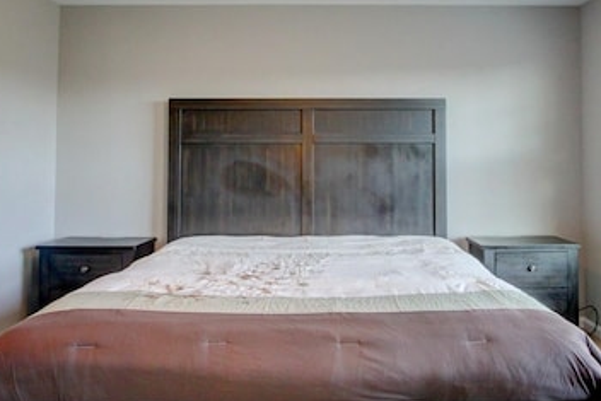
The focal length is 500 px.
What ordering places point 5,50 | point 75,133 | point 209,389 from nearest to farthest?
1. point 209,389
2. point 5,50
3. point 75,133

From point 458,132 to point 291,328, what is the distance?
240cm

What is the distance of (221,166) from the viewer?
359cm

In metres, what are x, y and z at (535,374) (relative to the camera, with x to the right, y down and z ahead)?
(0.70, 0.51, 1.51)

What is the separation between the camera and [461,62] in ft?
11.4

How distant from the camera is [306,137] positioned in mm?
3534

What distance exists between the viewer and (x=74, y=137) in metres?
3.71

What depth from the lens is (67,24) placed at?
3662 mm

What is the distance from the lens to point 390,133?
3492 millimetres

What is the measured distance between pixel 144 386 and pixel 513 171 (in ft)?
9.58

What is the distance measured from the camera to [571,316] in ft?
10.4

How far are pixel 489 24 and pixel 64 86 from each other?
315 cm

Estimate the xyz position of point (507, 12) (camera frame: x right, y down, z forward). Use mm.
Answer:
(1526, -1381, 3446)

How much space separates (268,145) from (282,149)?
101 millimetres

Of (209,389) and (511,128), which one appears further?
(511,128)

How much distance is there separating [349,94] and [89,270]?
2.09 metres

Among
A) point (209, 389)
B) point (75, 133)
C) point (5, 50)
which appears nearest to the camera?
point (209, 389)

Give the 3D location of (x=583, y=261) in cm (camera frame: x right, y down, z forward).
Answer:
(204, 43, 356)

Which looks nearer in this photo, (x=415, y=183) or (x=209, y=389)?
(x=209, y=389)

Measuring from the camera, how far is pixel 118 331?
1.61 meters

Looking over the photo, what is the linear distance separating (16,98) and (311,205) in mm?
2050

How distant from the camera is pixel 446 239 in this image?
10.9 ft

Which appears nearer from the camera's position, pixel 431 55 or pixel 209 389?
pixel 209 389
